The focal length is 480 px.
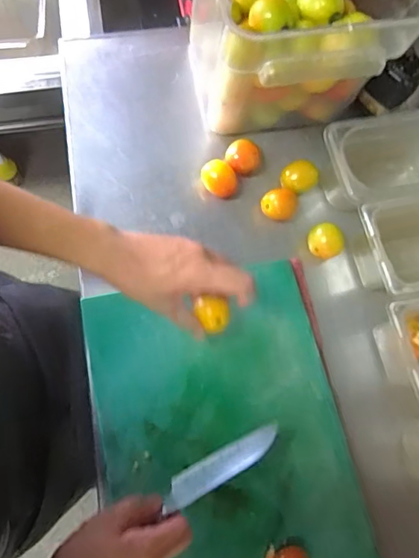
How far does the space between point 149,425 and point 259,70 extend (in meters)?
0.400

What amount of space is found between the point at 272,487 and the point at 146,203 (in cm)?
35.3

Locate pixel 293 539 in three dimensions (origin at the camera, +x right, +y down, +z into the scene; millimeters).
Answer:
(79, 259, 556)

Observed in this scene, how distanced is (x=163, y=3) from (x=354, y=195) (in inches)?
36.41

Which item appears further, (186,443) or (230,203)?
(230,203)

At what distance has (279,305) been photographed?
1.925ft

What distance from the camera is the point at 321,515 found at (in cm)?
55.9

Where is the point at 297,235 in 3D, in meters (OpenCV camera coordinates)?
(0.110, -0.064, 0.649)

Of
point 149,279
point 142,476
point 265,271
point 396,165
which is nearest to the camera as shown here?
point 149,279

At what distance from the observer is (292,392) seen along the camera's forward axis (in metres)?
0.576

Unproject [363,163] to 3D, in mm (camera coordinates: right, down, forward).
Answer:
(209, -168, 689)

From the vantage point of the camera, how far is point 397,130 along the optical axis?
1.990ft

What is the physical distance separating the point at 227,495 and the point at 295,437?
95 millimetres

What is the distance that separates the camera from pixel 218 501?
55.2 centimetres

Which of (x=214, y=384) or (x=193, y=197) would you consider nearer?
(x=214, y=384)

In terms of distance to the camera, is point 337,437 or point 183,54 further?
point 183,54

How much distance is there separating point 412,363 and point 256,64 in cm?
34.4

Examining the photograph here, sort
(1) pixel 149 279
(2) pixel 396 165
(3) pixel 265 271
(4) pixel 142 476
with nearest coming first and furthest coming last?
1. (1) pixel 149 279
2. (4) pixel 142 476
3. (3) pixel 265 271
4. (2) pixel 396 165

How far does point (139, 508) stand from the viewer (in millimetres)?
462

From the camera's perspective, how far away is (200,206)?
2.073ft

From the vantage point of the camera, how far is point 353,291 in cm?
64.8

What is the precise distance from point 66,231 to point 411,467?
0.472 meters

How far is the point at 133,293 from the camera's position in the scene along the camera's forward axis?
1.559 ft
